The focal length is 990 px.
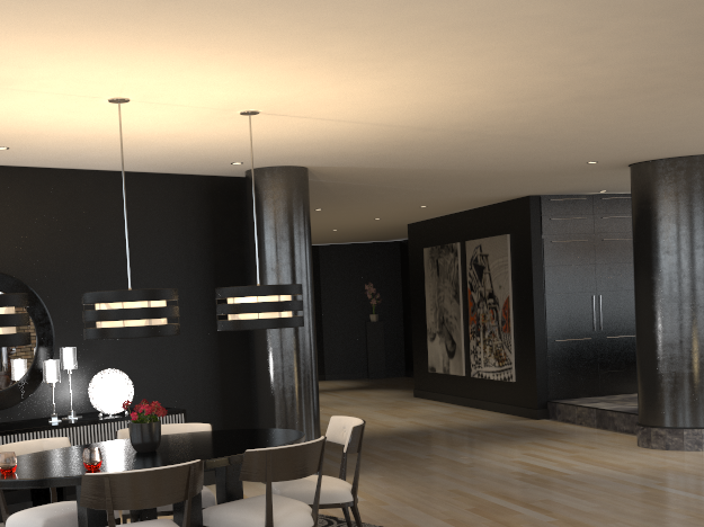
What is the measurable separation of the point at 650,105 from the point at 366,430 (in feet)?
20.2

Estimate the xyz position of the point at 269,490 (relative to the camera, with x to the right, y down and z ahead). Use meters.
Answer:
(-0.43, 1.20, 5.17)

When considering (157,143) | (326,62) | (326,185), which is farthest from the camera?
(326,185)

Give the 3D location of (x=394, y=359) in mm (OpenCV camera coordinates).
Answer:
(858, 1944, 20076)

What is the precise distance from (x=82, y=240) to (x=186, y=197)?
3.56 feet

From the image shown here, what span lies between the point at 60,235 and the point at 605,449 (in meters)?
5.53

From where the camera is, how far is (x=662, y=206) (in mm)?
9643

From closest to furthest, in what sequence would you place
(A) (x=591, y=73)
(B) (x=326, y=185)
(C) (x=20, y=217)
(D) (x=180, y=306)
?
(A) (x=591, y=73) → (C) (x=20, y=217) → (D) (x=180, y=306) → (B) (x=326, y=185)

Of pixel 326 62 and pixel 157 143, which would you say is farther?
pixel 157 143

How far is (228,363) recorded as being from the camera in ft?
28.9

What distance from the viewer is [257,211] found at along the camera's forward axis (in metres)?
8.57

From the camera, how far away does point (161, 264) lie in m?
8.42

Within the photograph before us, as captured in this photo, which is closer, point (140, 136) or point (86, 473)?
point (86, 473)

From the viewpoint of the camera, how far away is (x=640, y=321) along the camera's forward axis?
32.2 feet

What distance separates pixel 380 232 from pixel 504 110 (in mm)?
10874

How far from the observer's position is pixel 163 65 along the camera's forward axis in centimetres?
486

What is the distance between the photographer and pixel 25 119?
5900 millimetres

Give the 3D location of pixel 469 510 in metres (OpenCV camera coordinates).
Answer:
(0.85, 1.79, 7.17)

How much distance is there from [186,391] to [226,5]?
5077 mm

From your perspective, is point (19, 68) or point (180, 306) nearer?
point (19, 68)

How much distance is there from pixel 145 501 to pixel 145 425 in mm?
834

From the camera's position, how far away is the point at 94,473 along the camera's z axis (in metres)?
4.56

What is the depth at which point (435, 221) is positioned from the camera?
14907 mm
